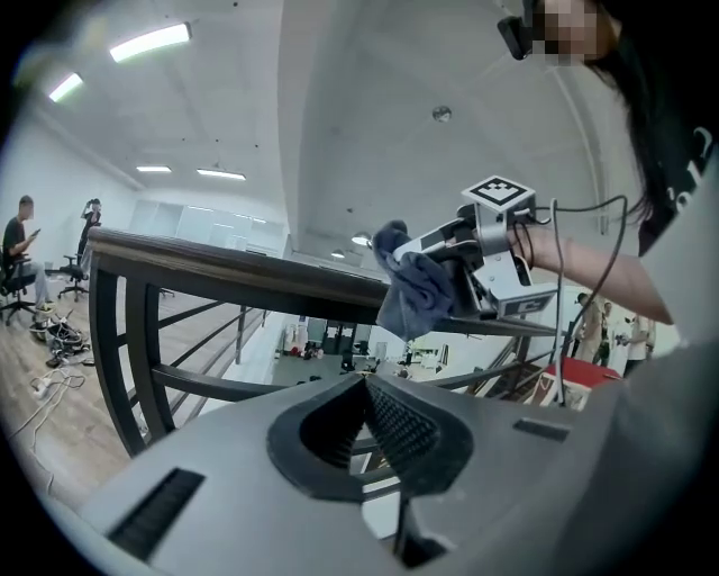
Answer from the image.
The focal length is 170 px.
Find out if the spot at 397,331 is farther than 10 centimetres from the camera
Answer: yes
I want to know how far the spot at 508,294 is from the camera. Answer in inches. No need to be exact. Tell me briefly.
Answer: The distance from the camera to the spot at 508,294 is 5 inches.
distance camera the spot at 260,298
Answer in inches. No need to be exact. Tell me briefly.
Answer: The spot at 260,298 appears at a camera distance of 10 inches.
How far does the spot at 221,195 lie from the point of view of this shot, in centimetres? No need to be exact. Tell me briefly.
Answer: From where the picture was taken, the spot at 221,195 is about 405 centimetres away.
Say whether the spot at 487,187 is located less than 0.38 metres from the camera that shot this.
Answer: yes
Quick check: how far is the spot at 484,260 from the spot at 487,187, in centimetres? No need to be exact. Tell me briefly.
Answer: The spot at 484,260 and the spot at 487,187 are 10 centimetres apart.
